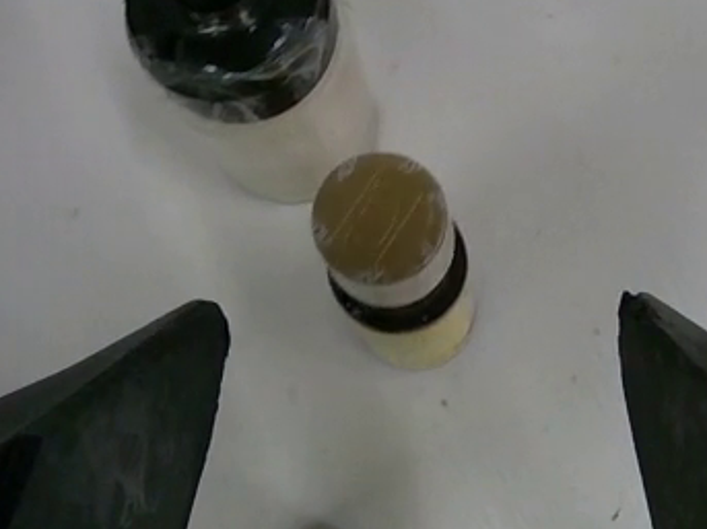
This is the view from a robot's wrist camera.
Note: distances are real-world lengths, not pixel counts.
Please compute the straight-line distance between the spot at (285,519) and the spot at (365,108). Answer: 15.1 cm
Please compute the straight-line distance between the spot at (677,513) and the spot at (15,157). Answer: 30.3 cm
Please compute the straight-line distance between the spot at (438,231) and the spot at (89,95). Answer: 22.8 cm
